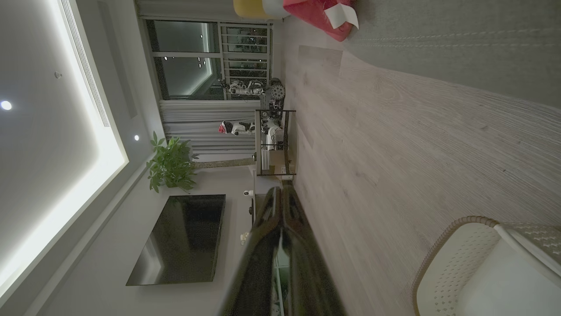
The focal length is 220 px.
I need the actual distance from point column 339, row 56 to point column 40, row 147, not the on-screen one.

around 3.22 m

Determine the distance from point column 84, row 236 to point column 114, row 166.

around 1.15 m

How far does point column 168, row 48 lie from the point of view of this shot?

around 3.69 m

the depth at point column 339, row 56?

around 1.24 m

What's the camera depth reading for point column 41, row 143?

around 2.35 m

